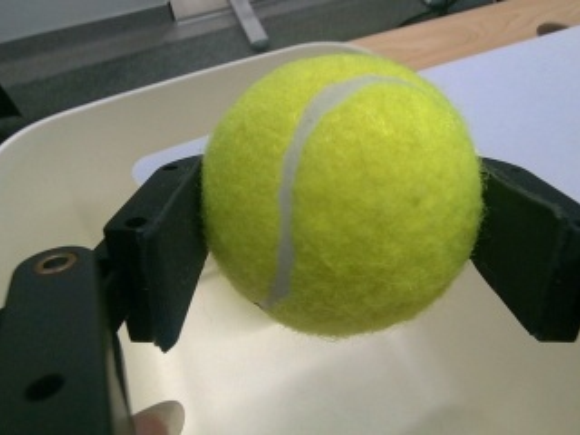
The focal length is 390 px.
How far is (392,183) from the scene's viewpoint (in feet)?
0.25

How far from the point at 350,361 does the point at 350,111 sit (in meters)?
0.21

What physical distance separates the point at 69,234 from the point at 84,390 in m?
0.17

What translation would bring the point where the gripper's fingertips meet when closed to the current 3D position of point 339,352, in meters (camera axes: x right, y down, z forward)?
(0.022, 0.092, 0.145)

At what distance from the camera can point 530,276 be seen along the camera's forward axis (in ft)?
0.27

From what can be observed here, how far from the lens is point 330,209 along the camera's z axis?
7.7 centimetres

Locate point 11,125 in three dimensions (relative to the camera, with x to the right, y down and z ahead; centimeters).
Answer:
(-90.3, -29.8, 132.2)

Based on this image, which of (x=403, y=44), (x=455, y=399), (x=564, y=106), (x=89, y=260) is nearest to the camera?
(x=89, y=260)

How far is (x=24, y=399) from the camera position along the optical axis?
50mm

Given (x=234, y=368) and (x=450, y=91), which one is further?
(x=450, y=91)

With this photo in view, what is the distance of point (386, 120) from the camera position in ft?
0.25

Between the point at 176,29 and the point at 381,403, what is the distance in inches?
66.37

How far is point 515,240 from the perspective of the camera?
86 millimetres

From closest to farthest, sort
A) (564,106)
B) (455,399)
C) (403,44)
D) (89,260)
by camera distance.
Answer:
(89,260) → (455,399) → (564,106) → (403,44)

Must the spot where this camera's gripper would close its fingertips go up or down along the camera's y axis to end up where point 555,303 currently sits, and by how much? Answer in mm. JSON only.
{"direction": "down", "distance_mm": 22}

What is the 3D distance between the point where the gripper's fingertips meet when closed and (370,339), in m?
0.17

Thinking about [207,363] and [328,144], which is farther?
[207,363]

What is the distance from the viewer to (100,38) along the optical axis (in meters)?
1.56

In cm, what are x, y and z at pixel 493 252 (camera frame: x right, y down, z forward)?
(5.1, 0.9, 9.5)

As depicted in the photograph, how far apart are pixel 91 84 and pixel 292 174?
5.211 ft

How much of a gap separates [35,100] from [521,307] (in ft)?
5.42

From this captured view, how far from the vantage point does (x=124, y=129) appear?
187 millimetres

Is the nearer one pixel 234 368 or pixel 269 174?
pixel 269 174

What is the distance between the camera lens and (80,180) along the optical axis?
19.4 cm

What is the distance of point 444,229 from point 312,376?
19.1 centimetres

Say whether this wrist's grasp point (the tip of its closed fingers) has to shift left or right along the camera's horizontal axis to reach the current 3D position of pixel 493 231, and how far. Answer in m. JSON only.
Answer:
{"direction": "right", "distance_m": 0.040}

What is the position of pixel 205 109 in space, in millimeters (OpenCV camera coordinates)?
(-41, -53, 195)
